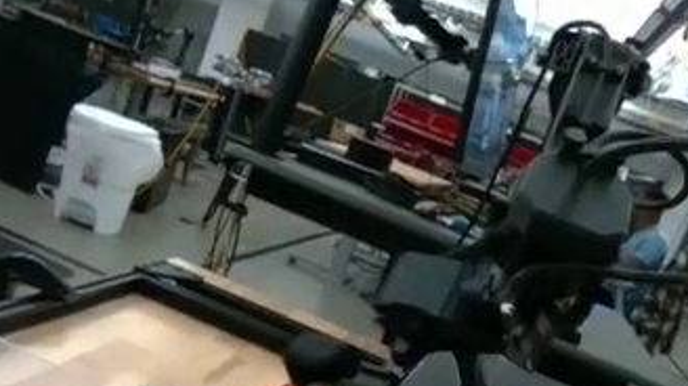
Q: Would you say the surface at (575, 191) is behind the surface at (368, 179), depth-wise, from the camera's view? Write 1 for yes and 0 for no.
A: 0
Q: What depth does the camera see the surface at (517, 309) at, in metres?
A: ~0.36 m.
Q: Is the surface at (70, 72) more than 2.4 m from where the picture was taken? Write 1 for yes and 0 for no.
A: 1
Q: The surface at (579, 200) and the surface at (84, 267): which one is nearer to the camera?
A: The surface at (579, 200).
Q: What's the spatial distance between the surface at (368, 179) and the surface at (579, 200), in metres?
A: ~0.94 m.
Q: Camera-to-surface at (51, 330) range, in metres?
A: ~0.60 m.
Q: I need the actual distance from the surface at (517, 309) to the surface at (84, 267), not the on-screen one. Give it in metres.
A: ~3.52 m.
